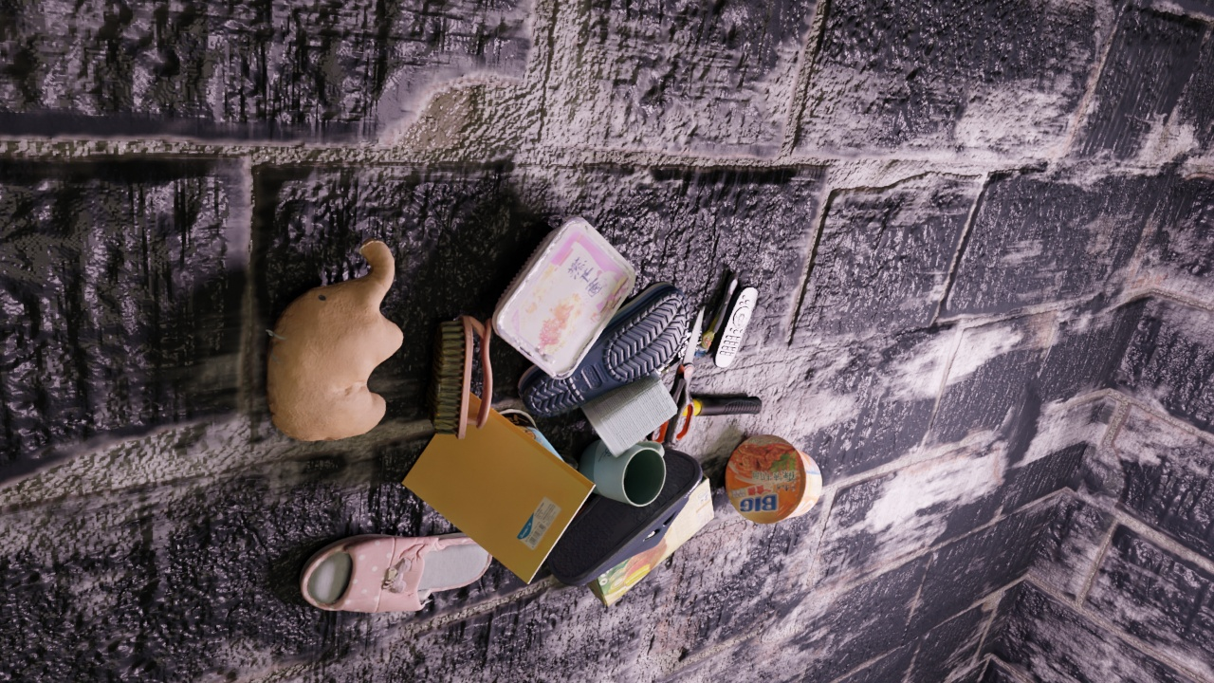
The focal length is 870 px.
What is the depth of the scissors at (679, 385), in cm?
127.2
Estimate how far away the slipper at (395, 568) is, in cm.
112.5
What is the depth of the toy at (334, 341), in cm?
91.7
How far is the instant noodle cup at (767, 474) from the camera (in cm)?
151.0
